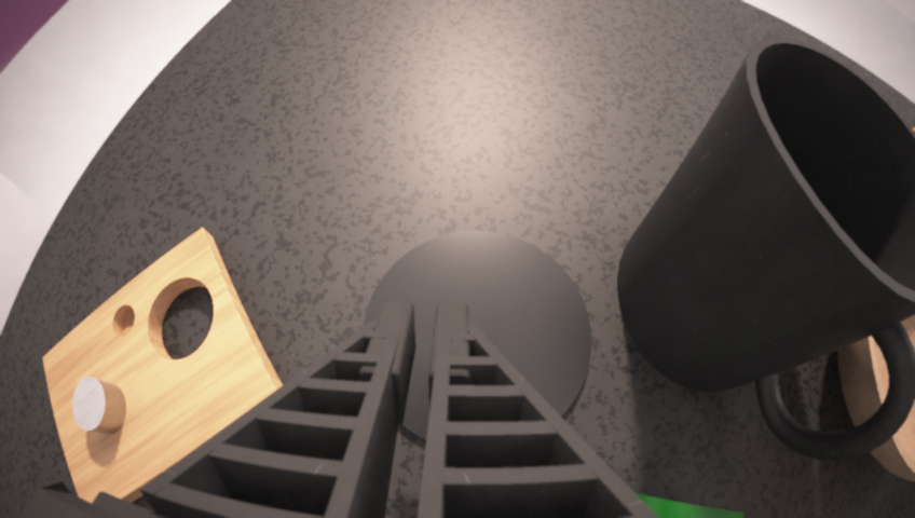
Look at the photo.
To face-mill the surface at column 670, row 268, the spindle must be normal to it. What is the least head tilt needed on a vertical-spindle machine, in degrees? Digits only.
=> 90
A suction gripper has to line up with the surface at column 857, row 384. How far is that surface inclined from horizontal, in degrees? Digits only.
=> 74
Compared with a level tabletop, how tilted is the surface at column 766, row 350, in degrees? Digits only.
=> 90
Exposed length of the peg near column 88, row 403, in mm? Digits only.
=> 15
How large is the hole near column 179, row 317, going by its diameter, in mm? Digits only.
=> 39
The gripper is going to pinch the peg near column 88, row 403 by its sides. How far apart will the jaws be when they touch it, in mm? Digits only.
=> 24
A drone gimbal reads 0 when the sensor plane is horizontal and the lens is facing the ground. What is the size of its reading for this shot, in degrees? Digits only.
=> 25
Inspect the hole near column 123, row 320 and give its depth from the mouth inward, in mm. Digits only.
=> 9
